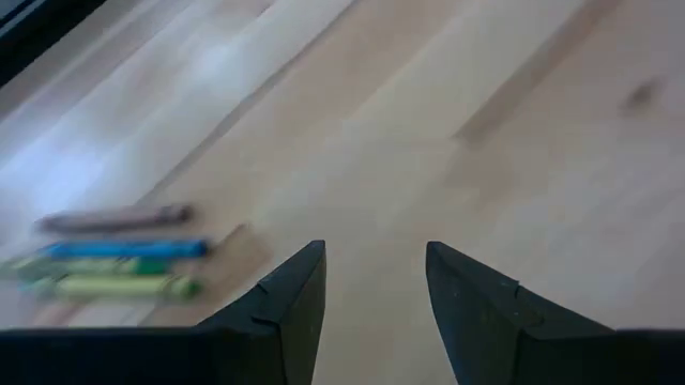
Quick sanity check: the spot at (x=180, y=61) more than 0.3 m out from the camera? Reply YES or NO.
NO
